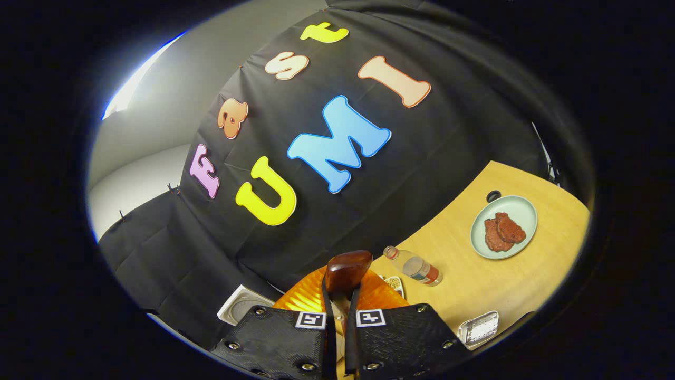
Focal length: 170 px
The depth of the spot at x=260, y=130 is 0.730m.
In terms of distance to the camera, between the spot at x=468, y=213 and the spot at x=399, y=158 the larger belongs to the spot at x=399, y=158.
Measured from the camera, the spot at x=390, y=80 is 0.548m away.
Out of the spot at x=317, y=94 and the spot at x=231, y=158, the one further from the camera is the spot at x=231, y=158.
The range from the camera to the spot at x=375, y=217 is 0.722m.
The real-world distance between the spot at x=399, y=158 and the spot at x=260, y=130 is approximately 0.667m.
Between the spot at x=317, y=94 and the spot at x=375, y=217, the distance is 0.677m.
The Euclidean distance from the spot at x=468, y=213 to the spot at x=231, y=158 measures 1.153m.
